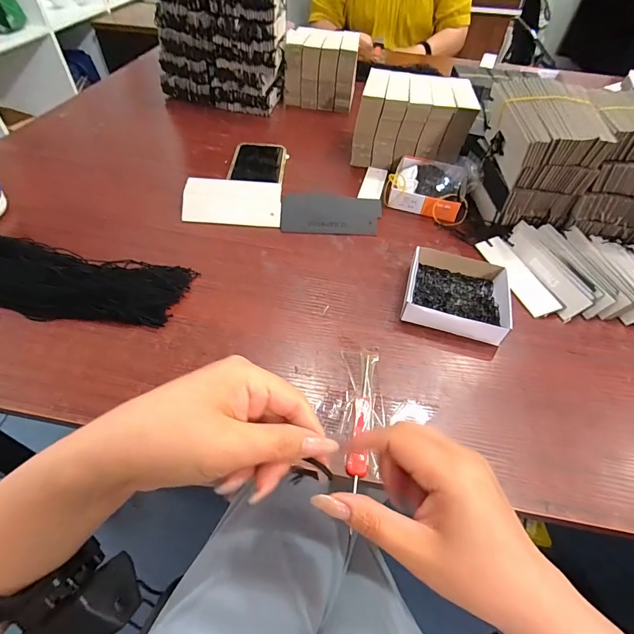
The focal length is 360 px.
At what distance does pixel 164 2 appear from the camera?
614mm

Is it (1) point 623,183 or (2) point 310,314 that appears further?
(1) point 623,183

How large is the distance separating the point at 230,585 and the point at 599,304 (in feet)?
1.548

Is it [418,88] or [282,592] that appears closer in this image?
[282,592]

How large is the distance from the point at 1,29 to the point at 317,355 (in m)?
1.852

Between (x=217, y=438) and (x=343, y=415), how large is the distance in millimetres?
164

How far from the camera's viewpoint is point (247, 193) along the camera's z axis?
48.9cm

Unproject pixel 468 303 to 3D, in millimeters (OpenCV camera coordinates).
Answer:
(166, -15, 399)

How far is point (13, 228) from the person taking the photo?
1.531ft

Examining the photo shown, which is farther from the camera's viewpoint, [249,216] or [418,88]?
[418,88]

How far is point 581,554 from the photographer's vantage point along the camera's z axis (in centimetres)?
110.4

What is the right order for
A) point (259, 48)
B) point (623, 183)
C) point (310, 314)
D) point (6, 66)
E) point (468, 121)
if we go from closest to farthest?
point (310, 314) → point (623, 183) → point (468, 121) → point (259, 48) → point (6, 66)

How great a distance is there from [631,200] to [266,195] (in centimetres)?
44.9

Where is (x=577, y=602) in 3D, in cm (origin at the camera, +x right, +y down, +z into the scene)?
(13.3, 14.6, 18.6)

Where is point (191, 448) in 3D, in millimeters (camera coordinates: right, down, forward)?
(-54, 56, 155)

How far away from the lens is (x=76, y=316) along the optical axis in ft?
1.193

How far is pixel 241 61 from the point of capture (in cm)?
63.7

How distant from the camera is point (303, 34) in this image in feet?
2.272

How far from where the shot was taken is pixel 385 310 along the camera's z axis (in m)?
0.393

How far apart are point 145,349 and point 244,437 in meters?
0.219

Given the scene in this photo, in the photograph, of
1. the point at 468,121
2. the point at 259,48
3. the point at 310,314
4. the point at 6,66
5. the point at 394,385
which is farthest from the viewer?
the point at 6,66

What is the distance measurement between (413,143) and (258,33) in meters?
0.319

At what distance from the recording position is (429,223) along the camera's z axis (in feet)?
1.642
